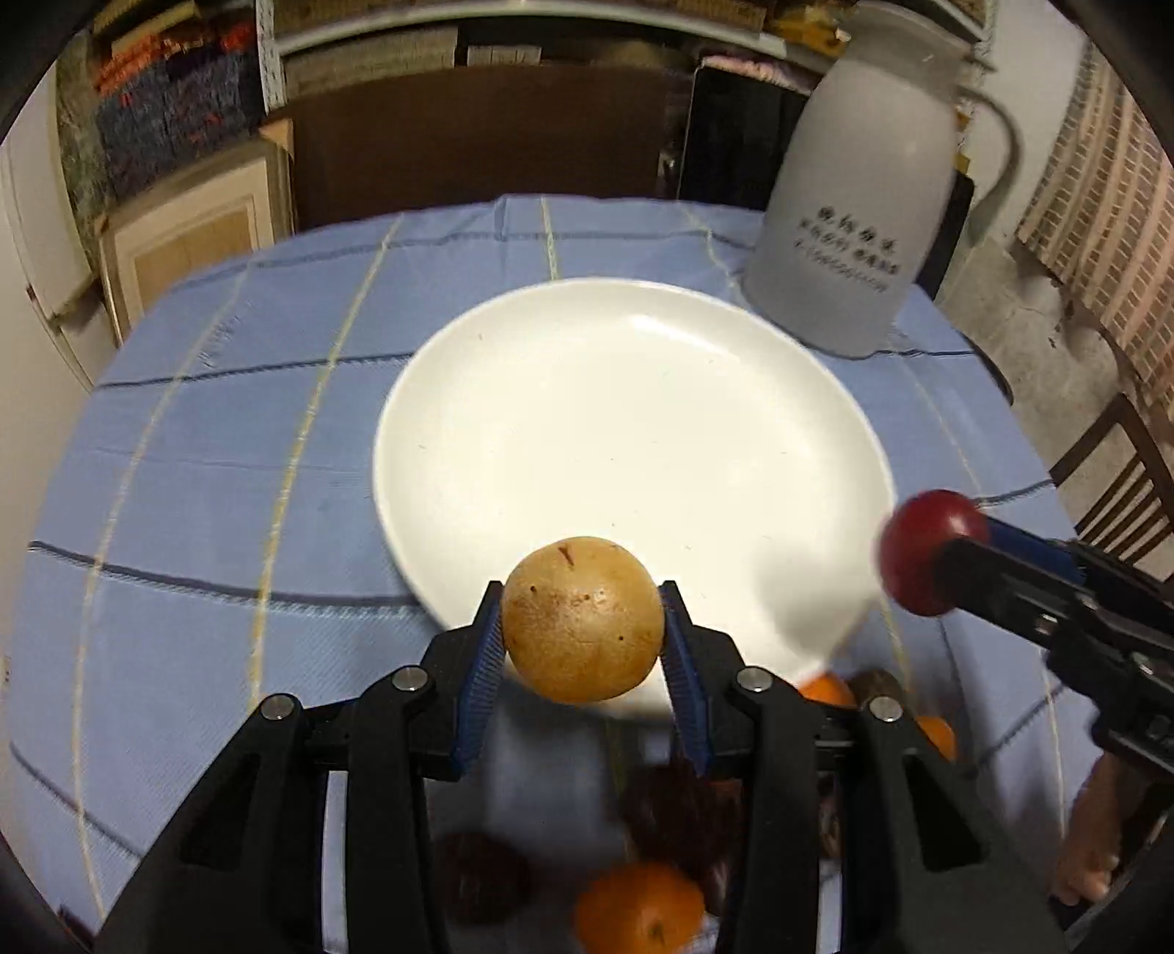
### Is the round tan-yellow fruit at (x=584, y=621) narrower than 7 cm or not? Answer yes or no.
Yes

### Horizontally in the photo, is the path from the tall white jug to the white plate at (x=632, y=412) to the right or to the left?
Left

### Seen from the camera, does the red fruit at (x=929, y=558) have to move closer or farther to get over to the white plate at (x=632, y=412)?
Farther

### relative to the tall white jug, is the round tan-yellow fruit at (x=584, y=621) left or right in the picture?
Left

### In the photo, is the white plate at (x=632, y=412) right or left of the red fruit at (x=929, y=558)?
Left

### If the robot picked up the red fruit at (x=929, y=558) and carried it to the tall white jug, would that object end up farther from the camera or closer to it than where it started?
Farther

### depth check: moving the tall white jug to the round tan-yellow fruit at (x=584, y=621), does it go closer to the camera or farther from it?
Closer

